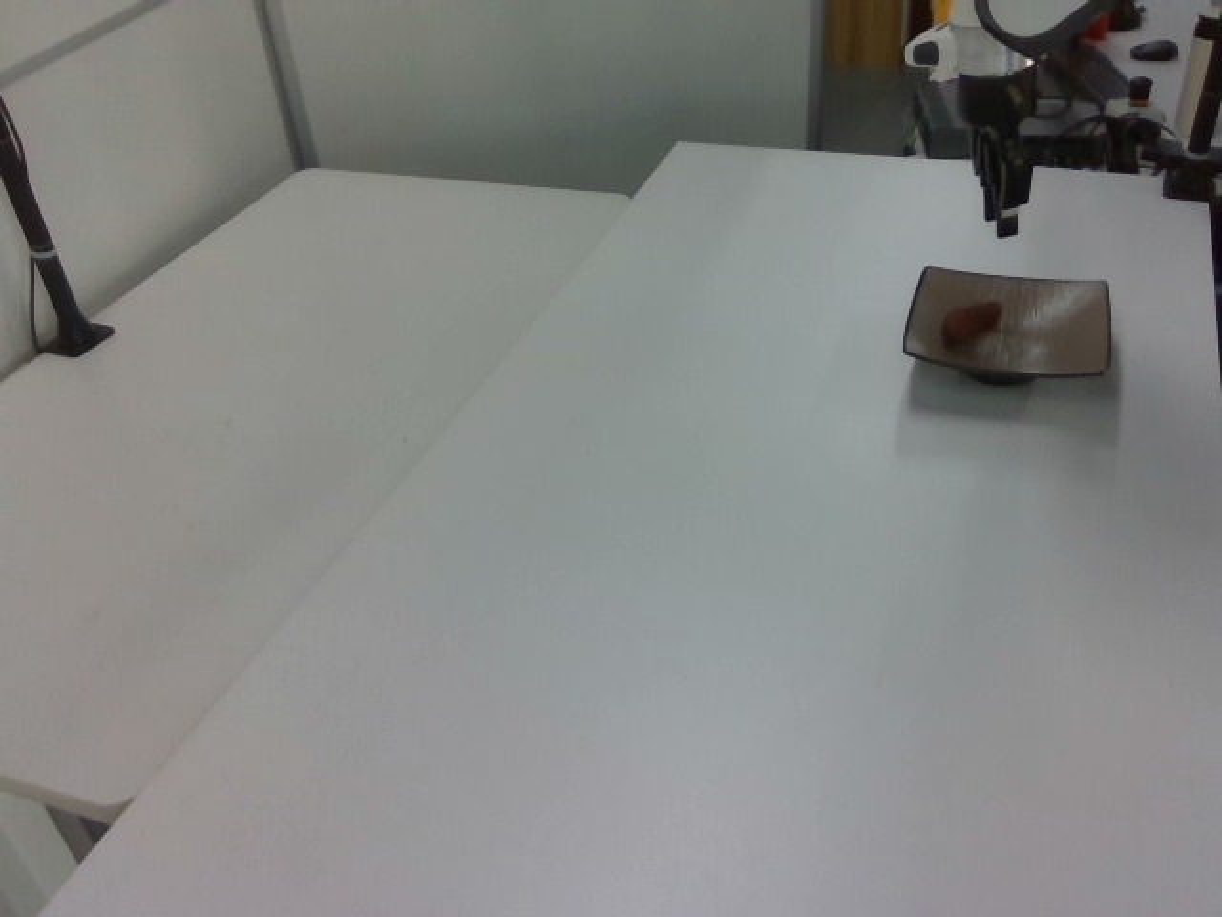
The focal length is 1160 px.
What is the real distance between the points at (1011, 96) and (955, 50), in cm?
7.1
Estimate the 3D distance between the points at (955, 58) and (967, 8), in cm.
5.1
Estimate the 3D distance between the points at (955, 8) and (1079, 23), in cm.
17.7
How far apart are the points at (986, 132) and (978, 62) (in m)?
0.100
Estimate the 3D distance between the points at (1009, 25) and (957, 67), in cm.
15.7
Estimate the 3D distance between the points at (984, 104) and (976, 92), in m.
0.014
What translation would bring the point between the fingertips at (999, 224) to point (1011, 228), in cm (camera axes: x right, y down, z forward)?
0.1, 1.1, -3.3
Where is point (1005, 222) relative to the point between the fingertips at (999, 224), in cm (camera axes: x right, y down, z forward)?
-0.7, 0.6, -3.9
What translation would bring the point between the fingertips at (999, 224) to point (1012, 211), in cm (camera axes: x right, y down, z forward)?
-0.1, -0.5, -4.6
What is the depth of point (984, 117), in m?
1.167
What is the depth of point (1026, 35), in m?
0.999
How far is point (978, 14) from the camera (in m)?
1.106
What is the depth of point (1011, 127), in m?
1.166
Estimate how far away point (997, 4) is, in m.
0.998
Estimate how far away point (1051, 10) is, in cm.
97.3
